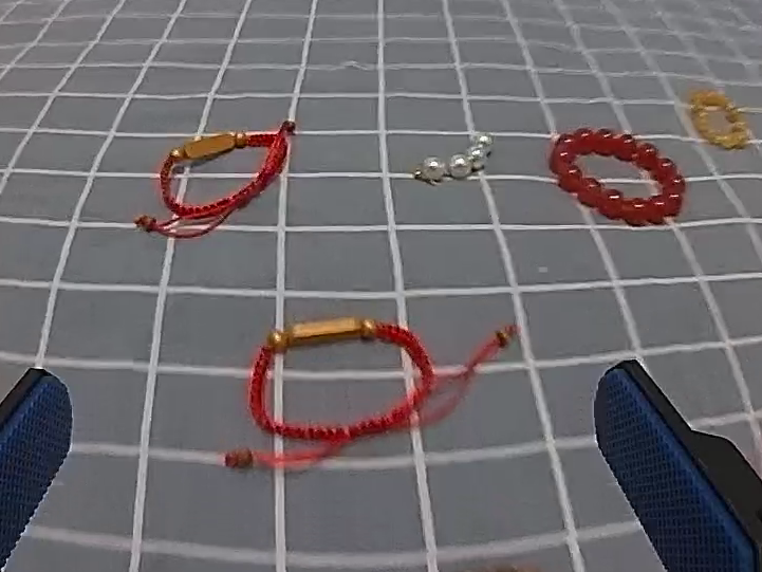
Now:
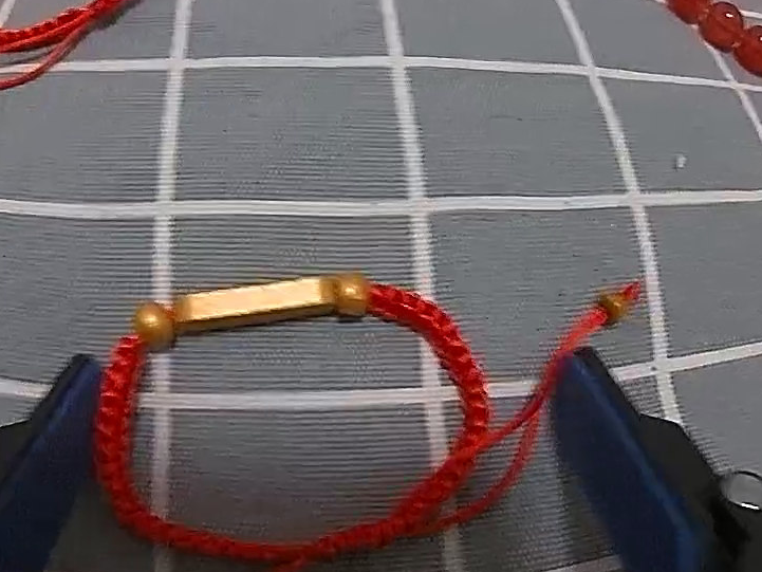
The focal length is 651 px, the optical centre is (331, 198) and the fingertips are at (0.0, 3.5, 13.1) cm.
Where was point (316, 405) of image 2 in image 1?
[352, 377]
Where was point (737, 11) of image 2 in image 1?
[598, 182]
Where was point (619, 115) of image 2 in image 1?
[509, 248]
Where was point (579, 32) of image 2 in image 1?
[493, 206]
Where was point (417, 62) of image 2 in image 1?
[402, 227]
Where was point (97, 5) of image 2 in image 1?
[237, 197]
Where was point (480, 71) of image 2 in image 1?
[434, 230]
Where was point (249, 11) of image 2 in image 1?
[316, 201]
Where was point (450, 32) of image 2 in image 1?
[421, 211]
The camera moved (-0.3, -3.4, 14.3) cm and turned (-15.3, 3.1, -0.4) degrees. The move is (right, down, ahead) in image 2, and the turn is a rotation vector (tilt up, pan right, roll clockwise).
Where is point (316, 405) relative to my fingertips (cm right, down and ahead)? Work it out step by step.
Same point in image 1: (352, 377)
Lens distortion: small
Corrected for the turn = (352, 377) rotated by (15.3, -3.1, 0.4) degrees = (316, 199)
Disparity in y = 199 - 405 = -206 px
Pixels from centre = 199 - 198 = 1 px
Depth = (focal length · move down - pixels from centre · move ahead) / disparity = (651 · (-3.4) - 1 · 14.3) / (-206) = (-2213.4 - 14.3) / (-206) = -2227.7 / (-206) = 10.8 cm
Right of the camera ≈ -0.3 cm
Down from the camera ≈ 3.6 cm
Offset = (right, down, depth) - fingertips = (-0.3, 3.6, 10.8) - (0.0, 3.5, 13.1) = (-0.3, 0.1, -2.3) cm
Between the fingers? yes
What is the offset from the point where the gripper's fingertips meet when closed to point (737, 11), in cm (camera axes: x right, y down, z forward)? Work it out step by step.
Same point in image 1: (598, 182)
Lens distortion: too large to triangulate
Depth ≈ 16.3 cm
Right of the camera ≈ 12.3 cm
Down from the camera ≈ -5.7 cm
Offset = (right, down, depth) - fingertips = (12.3, -5.7, 16.3) - (0.0, 3.5, 13.1) = (12.3, -9.2, 3.2) cm
Between the fingers? no
